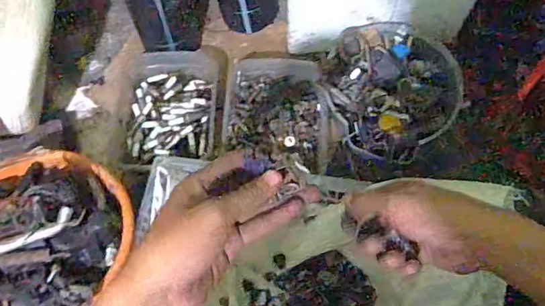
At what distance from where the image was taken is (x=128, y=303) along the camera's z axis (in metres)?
0.30

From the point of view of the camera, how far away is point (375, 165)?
80.4 centimetres

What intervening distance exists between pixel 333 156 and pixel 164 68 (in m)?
0.36

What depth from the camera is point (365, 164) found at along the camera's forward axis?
2.658ft

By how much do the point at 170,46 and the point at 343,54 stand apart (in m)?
0.32

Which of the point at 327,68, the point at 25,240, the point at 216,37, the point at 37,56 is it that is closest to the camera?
the point at 25,240

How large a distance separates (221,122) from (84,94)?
293 millimetres

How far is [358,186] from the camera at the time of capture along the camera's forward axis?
739 mm

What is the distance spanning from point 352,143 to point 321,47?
0.22 metres

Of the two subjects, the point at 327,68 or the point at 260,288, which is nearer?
the point at 260,288

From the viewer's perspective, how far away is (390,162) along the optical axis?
79.7cm

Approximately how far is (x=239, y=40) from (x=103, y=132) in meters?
0.32

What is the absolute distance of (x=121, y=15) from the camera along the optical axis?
1017 mm

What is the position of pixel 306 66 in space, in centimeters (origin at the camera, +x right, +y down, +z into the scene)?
(6.2, -15.8, 91.6)

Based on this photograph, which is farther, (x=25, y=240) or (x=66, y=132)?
(x=66, y=132)

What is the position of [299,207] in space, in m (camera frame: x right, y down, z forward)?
(0.041, 0.083, 0.762)

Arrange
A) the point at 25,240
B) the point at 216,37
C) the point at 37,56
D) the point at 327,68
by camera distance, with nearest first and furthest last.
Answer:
the point at 25,240 < the point at 37,56 < the point at 327,68 < the point at 216,37

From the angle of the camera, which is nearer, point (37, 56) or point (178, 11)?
point (37, 56)

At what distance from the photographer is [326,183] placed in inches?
29.45

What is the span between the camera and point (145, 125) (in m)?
0.88

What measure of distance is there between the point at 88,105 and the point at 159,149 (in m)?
0.19

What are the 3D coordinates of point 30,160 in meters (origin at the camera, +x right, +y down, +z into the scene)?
(-0.350, 0.011, 0.725)

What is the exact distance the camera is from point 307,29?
91.2 centimetres
